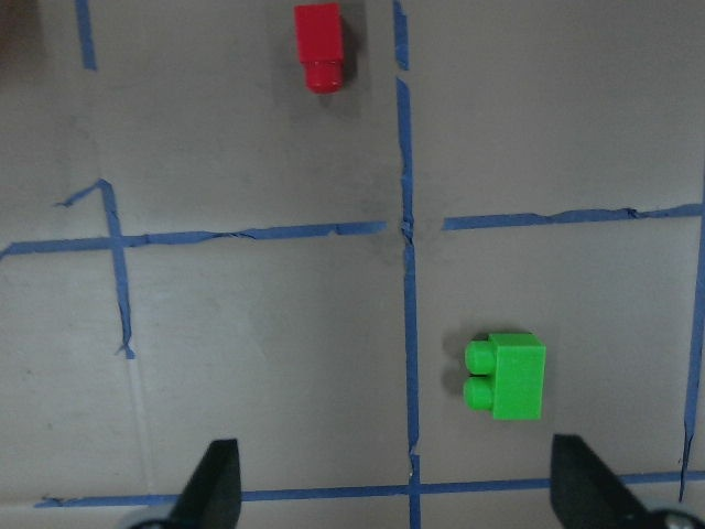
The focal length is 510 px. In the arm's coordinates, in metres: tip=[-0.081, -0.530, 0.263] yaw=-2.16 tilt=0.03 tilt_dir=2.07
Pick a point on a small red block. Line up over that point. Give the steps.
Small red block: pixel (320, 27)
Going straight down, the gripper lands at: (374, 290)
Gap right in the image ≈ -0.034 m
Gap up in the image ≈ 0.195 m
Image right, in the arm's axes = (cos(yaw), sin(yaw)) = (cos(-2.16), sin(-2.16)) = (-0.556, -0.831)
Image up, in the arm's axes = (-sin(yaw), cos(yaw)) = (0.831, -0.556)
Move = gap right × image right + gap up × image up = -0.034 × (-0.556, -0.831) + 0.195 × (0.831, -0.556) = (0.181, -0.080) m
Goal = tip + move = (-0.081, -0.530) + (0.181, -0.080) = (0.100, -0.610) m
Length of the move = √(0.181² + (-0.080)²) = 0.198 m
Lined up before moving (within 0.02 m)? 0.198 ≥ 0.02, so no
